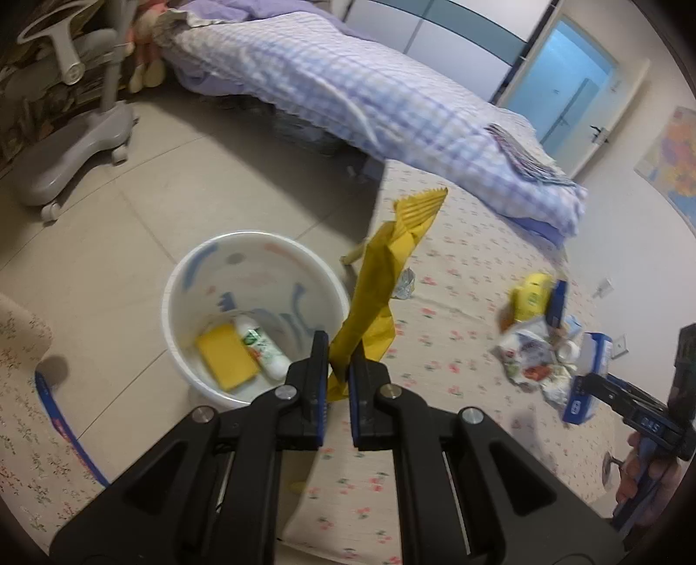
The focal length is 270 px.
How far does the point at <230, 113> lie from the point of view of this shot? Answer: Approximately 96.3 cm
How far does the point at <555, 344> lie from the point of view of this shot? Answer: Approximately 27.7 cm
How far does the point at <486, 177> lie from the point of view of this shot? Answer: Approximately 46.5 cm
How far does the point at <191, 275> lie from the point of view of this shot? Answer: Approximately 24.9 cm
